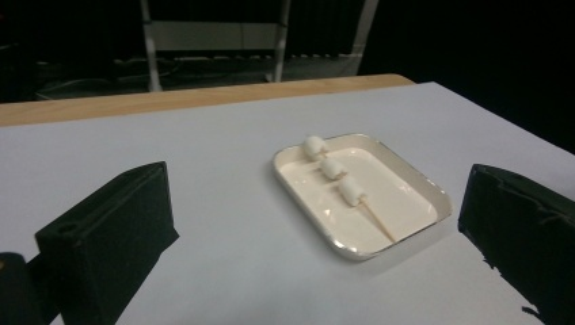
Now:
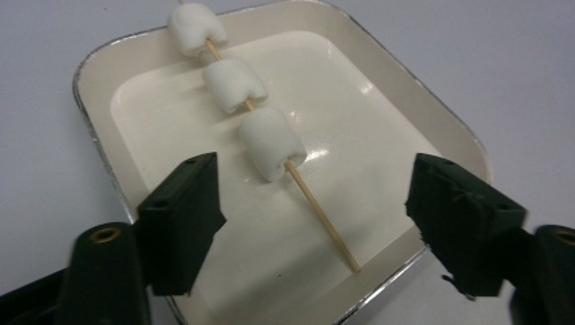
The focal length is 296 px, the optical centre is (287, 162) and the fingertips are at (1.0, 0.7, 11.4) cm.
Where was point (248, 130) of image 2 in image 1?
[343, 184]
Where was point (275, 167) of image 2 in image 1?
[355, 199]
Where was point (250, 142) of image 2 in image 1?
[344, 189]
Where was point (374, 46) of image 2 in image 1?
[392, 155]
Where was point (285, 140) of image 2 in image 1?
[359, 188]
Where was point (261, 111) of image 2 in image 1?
[347, 177]
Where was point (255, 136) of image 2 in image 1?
[347, 186]
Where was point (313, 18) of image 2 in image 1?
[361, 142]
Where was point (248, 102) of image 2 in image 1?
[341, 174]
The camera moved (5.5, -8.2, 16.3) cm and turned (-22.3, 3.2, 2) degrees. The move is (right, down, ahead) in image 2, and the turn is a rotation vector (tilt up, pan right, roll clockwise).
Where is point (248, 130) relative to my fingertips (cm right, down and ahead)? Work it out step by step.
Same point in image 1: (343, 184)
Lens distortion: small
Without the rotation = (343, 184) rotated by (22.3, -3.2, -2) degrees = (327, 64)
Parallax in x = 327 - 248 = 79 px
Pixels from centre = 327 - 287 = 40 px
Depth = (focal length * move right - pixels from centre * move ahead) / parallax = (296 * 5.5 - 40 * 16.3) / 79 = (1628 - 652) / 79 = 976 / 79 = 12.4 cm
Right of the camera = (x - centre x) * depth / focal length = (248 - 287) * 12.4 / 296 = -1.6 cm
Down from the camera = (y - centre y) * depth / focal length = (130 - 162) * 12.4 / 296 = -1.3 cm
From the fingertips = (right, down, depth) - fingertips = (-1.6, -1.3, 12.4) - (1.0, 0.7, 11.4) = (-2.6, -2.0, 1.0) cm
Between the fingers? no
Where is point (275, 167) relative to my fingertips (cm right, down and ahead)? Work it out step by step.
Same point in image 1: (355, 199)
Lens distortion: small
Without the rotation = (355, 199) rotated by (22.3, -3.2, -2) degrees = (339, 80)
Parallax in y = 80 - 167 = -87 px
Pixels from centre = 80 - 162 = -82 px
Depth = (focal length * move down - pixels from centre * move ahead) / parallax = (296 * (-8.2) - (-82) * 16.3) / (-87) = (-2427.2 - (-1336.6)) / (-87) = -1090.6 / (-87) = 12.5 cm
Right of the camera = (x - centre x) * depth / focal length = (275 - 287) * 12.5 / 296 = -0.5 cm
Down from the camera = (y - centre y) * depth / focal length = (167 - 162) * 12.5 / 296 = 0.2 cm
From the fingertips = (right, down, depth) - fingertips = (-0.5, 0.2, 12.5) - (1.0, 0.7, 11.4) = (-1.5, -0.5, 1.1) cm
Between the fingers? maybe
